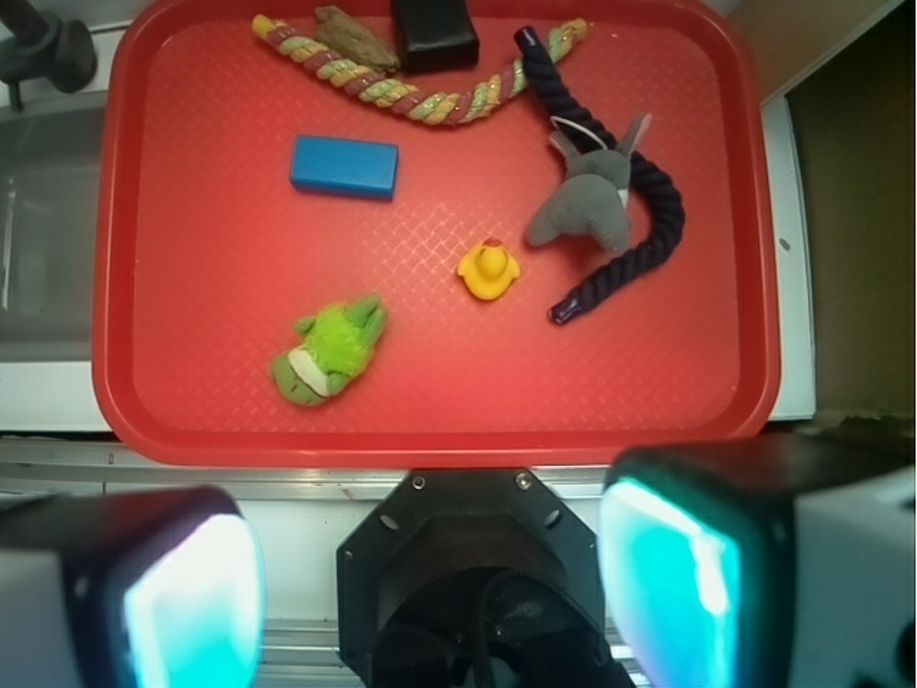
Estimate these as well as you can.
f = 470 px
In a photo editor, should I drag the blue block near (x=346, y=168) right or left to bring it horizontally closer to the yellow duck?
right
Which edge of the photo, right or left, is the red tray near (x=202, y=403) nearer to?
left
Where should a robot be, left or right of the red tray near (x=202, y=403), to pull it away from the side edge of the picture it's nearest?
right
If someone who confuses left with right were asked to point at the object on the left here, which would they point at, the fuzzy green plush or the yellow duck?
the yellow duck
